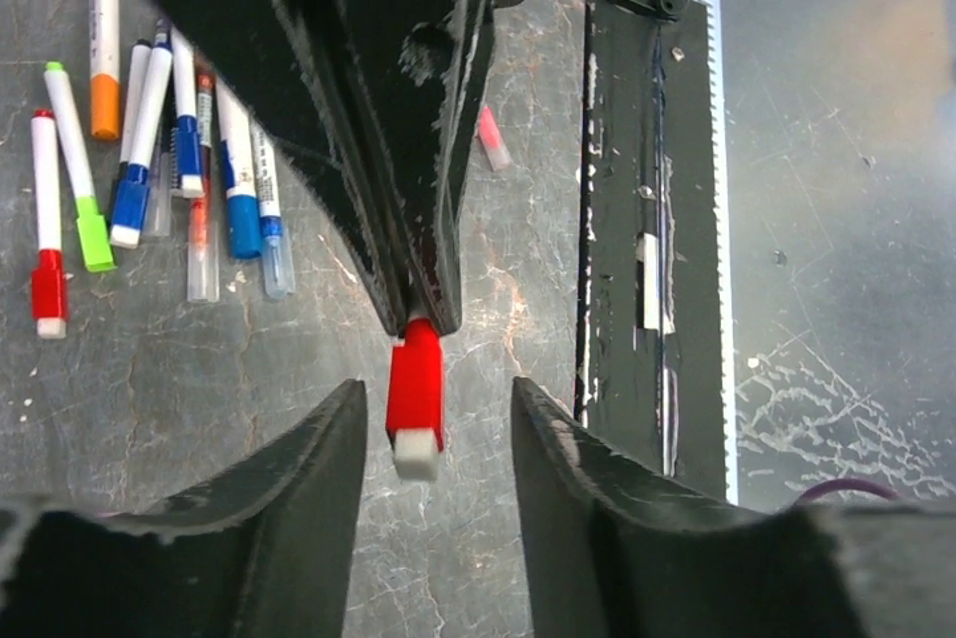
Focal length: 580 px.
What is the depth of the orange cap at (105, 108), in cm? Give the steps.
Actual span ≈ 3.4 cm
Opposite edges: (105, 73), (105, 140)
Apparent span = 140 − 73 = 67 px
Depth = focal length × actual span ÷ apparent span = 580 × 3.4 ÷ 67 = 29.4 cm
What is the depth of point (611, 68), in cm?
42.8
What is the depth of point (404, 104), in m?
0.096
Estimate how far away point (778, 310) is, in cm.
44.2
